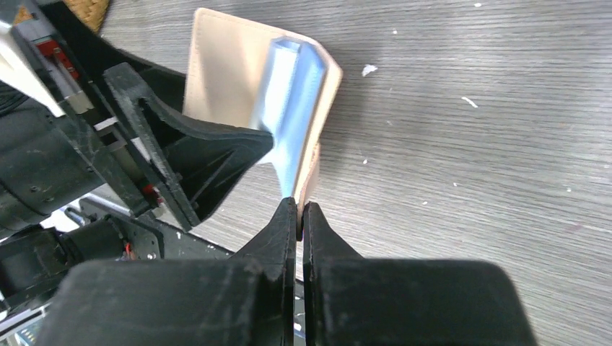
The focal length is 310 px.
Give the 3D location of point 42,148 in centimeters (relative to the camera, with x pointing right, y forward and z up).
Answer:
(-12.1, 14.1, 1.2)

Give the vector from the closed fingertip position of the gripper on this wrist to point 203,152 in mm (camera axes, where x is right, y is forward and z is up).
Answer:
(-57, 29, 29)

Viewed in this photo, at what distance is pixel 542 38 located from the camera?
6.12 inches

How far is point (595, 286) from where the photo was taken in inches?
6.88

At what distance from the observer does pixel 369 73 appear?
0.675ft

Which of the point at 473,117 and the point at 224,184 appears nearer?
the point at 473,117

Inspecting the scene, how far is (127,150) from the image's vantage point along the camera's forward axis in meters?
0.159

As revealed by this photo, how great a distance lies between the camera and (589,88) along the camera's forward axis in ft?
0.499

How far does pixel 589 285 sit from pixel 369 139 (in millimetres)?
153

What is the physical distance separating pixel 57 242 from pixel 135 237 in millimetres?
84

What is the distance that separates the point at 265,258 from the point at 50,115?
133 mm

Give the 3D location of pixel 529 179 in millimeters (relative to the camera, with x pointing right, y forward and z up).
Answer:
(126, 176, -3)

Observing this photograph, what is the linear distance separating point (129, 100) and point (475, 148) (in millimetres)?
182

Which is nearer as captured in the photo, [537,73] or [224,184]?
[537,73]

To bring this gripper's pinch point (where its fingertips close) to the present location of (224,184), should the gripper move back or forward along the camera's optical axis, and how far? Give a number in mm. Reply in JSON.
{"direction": "forward", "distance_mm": 55}

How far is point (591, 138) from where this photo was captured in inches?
6.18

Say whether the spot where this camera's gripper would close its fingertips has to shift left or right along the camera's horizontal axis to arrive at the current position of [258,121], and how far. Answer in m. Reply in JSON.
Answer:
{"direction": "left", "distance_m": 0.031}

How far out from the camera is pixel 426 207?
0.696ft

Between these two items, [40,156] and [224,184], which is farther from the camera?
[224,184]

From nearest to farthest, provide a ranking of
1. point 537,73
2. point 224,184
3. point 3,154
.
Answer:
point 3,154 < point 537,73 < point 224,184

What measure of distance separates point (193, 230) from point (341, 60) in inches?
10.34

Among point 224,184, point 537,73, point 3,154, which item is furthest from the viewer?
point 224,184

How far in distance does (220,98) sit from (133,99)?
10.0 cm

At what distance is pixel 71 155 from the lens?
147mm

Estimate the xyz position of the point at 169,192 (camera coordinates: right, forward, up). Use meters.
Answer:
(-0.071, 0.160, -0.010)

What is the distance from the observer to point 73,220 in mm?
504

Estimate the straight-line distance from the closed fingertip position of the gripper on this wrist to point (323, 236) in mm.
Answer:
51
